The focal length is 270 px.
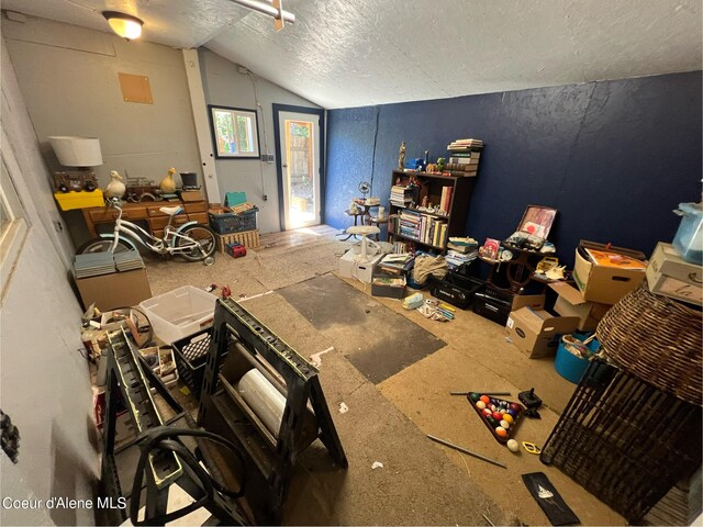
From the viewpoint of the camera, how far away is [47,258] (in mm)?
1657

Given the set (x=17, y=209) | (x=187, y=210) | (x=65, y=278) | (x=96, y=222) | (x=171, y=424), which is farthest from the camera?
(x=187, y=210)

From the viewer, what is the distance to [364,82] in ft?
10.3

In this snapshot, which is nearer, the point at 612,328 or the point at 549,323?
the point at 612,328

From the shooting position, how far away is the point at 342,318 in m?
2.50

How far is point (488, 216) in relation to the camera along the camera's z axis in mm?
2891

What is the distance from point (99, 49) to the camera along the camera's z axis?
284cm

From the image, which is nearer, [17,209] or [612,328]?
[612,328]

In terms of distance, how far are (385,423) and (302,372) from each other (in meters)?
0.85

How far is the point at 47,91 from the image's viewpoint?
2697mm

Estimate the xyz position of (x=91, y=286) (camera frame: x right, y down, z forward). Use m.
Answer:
(-2.00, 0.17, 2.12)

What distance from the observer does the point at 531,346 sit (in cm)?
206

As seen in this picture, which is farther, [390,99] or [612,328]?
[390,99]

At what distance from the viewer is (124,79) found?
9.93ft

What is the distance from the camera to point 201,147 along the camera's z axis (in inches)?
143

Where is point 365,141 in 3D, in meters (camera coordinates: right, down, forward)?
(0.20, -1.81, 4.06)

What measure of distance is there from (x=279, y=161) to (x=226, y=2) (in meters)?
2.33

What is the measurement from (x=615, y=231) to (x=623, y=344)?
1516mm

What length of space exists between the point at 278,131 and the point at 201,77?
1.13m

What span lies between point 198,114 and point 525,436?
455 cm

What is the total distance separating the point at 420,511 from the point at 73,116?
4455mm

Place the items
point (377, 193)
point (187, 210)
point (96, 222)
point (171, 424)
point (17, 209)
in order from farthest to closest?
1. point (377, 193)
2. point (187, 210)
3. point (96, 222)
4. point (17, 209)
5. point (171, 424)

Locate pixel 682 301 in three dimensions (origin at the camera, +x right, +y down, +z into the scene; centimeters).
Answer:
(120, 14, 99)
